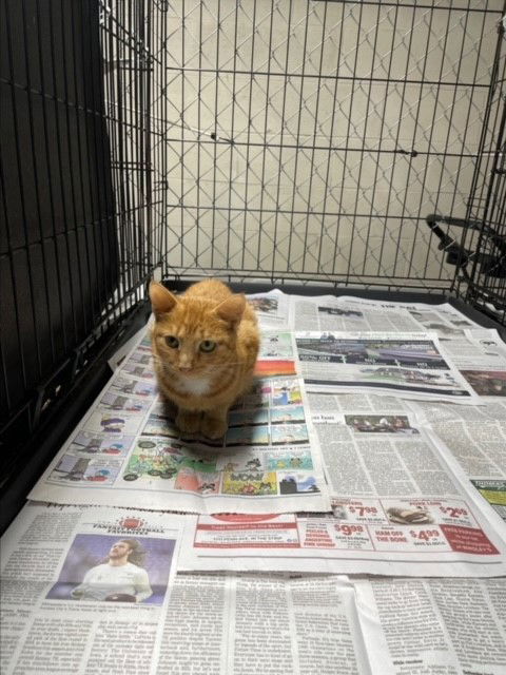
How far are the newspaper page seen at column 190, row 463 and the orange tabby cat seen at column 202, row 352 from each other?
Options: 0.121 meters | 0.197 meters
0.121 meters

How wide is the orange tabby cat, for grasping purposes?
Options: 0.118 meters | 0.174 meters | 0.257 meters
0.118 meters

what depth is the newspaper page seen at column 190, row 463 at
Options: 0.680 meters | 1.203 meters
0.680 meters

